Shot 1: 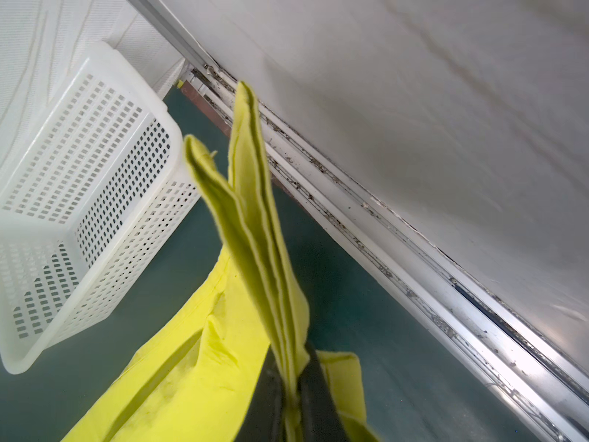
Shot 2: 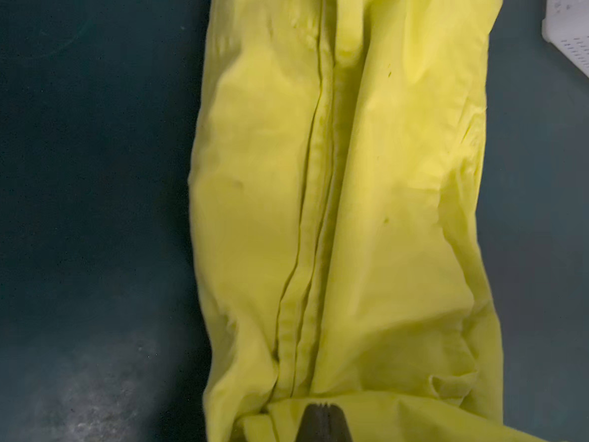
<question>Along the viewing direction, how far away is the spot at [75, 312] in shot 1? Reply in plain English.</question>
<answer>Estimated at 29.6 cm.</answer>
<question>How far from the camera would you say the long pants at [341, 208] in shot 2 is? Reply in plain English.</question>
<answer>The camera is 18.3 cm from the long pants at [341, 208] in shot 2.</answer>
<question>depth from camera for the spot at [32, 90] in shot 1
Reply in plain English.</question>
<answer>The spot at [32, 90] in shot 1 sits about 32.5 cm away.</answer>
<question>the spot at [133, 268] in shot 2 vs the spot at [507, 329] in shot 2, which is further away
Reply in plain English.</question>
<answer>The spot at [507, 329] in shot 2, I'd say.</answer>
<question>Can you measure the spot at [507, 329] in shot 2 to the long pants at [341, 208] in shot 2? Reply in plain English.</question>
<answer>29.2 cm or so.</answer>
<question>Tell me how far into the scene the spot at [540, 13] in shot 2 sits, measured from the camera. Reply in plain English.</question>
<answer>I'd estimate 39.5 cm.</answer>
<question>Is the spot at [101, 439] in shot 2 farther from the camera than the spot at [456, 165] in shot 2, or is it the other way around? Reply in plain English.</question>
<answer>The spot at [456, 165] in shot 2.</answer>
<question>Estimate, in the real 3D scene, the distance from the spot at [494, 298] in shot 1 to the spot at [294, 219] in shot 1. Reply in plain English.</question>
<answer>It comes to 21.4 cm.</answer>
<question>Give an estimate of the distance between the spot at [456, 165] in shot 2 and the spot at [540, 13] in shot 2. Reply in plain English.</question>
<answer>It's about 32.1 cm.</answer>
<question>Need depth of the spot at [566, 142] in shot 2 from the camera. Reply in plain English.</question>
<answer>Depth: 42.8 cm.</answer>
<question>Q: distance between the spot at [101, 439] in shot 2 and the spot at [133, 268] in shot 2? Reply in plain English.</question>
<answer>7.7 cm or so.</answer>
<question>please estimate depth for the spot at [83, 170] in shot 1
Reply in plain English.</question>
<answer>Roughly 41.3 cm from the viewpoint.</answer>
